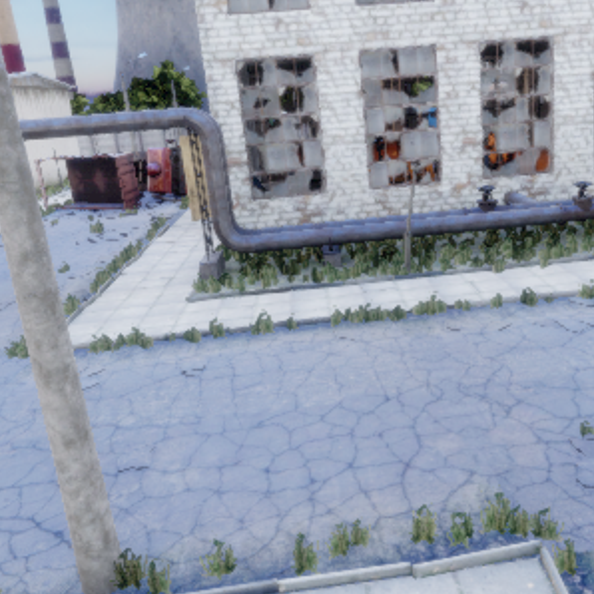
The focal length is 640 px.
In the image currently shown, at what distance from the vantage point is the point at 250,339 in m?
15.3

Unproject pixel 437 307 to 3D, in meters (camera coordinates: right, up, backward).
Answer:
(3.51, -0.25, -15.39)

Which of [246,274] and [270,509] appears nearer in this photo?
[270,509]

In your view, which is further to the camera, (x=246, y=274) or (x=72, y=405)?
(x=246, y=274)

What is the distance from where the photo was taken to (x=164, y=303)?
62.4 ft

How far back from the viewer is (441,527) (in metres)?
8.01

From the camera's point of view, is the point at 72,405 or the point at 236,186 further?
the point at 236,186

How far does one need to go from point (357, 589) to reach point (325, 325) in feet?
28.8

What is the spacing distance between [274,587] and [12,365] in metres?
10.4

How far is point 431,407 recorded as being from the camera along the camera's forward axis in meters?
11.0

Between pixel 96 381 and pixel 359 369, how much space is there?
18.1ft

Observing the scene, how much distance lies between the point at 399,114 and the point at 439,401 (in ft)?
107

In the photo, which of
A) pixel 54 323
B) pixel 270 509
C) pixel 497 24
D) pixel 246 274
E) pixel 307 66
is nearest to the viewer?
pixel 54 323

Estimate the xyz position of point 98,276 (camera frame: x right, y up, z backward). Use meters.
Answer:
(-6.34, 0.73, -21.76)

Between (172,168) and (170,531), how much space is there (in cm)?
3575

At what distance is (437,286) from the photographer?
17.7 m

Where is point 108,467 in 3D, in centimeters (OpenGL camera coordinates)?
(-290, -267, -1058)

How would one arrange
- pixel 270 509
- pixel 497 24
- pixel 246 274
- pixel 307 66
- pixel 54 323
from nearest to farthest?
pixel 54 323, pixel 270 509, pixel 246 274, pixel 497 24, pixel 307 66

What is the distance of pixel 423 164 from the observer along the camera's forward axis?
42.1m

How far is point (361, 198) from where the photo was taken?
24.6 meters

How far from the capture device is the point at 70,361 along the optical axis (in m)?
7.14

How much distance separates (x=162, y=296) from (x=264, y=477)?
11.1m

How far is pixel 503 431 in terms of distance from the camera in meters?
9.94
